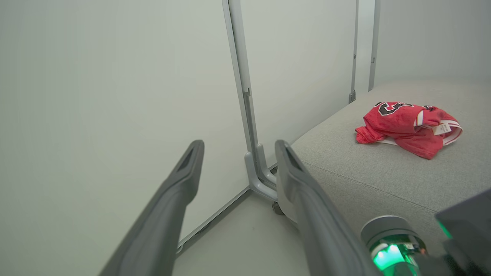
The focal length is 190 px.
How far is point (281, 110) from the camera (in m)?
0.910
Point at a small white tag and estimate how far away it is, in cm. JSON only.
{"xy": [442, 128], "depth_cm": 39.1}
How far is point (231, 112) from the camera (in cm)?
69.6
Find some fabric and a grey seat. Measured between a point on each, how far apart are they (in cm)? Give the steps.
Fabric: pixel (397, 120), depth ≈ 43.1 cm
Grey seat: pixel (379, 181), depth ≈ 39.1 cm
Offset in the image plane ≈ 15.2 cm
Depth offset = 43.1 − 39.1 = 4.0 cm
Total distance = √(offset in the image plane² + depth offset²) = √(15.2² + 4.0²) = 15.7 cm
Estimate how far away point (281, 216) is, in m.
0.762
